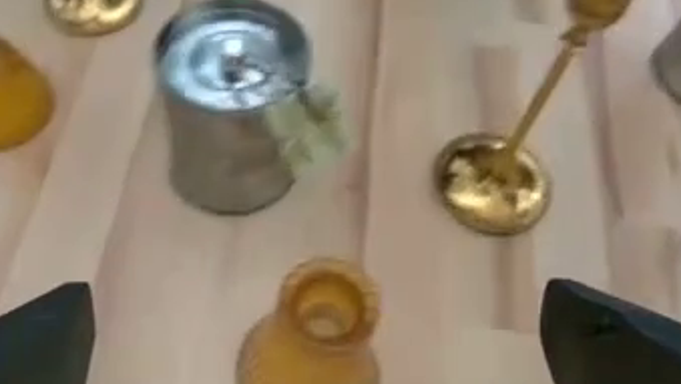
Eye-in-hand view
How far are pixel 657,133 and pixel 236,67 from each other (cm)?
28.0 cm
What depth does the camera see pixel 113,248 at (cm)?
34.1 cm
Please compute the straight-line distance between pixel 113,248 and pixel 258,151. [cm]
9.9 cm
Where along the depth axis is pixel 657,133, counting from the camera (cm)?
43.2 cm
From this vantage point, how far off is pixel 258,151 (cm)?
31.7 cm
